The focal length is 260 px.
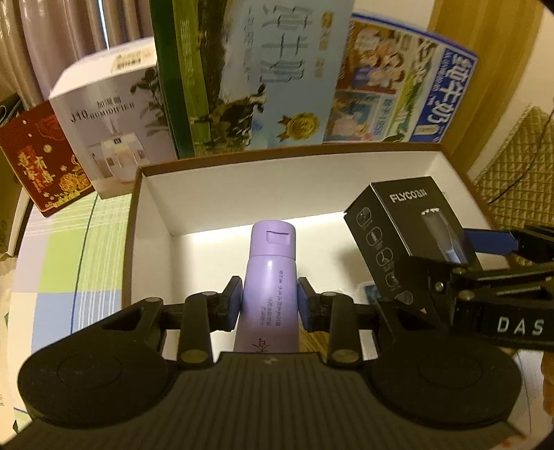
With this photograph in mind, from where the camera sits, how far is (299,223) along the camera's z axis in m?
0.32

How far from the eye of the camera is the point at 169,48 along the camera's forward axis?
0.19 meters

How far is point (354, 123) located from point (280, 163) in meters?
0.22

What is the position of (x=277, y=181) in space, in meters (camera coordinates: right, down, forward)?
(0.007, -0.038, 0.256)

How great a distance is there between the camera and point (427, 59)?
280 millimetres

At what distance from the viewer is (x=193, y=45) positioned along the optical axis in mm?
196

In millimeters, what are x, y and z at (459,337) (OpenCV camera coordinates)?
(57, 35, 56)

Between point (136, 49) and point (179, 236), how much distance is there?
233 millimetres

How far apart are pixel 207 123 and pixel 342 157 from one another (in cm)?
15.8

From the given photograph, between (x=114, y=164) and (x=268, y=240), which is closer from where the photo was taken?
(x=268, y=240)

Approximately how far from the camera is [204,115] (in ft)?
0.88

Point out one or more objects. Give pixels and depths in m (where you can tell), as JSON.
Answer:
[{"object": "green milk carton", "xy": [256, 76], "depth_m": 0.246}, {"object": "white humidifier box", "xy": [111, 121], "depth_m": 0.235}, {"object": "quilted chair", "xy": [519, 156]}, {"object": "checked tablecloth", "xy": [73, 263], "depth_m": 0.263}, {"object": "shaver box", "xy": [409, 235], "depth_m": 0.146}, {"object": "purple bottle", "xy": [271, 277], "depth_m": 0.135}]

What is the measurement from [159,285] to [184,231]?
9.0cm

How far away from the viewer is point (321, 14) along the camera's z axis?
195 mm

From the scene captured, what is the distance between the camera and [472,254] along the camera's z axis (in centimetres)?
15.3

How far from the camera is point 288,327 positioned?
12.3 centimetres

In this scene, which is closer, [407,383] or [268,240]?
[407,383]

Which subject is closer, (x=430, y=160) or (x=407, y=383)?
(x=407, y=383)
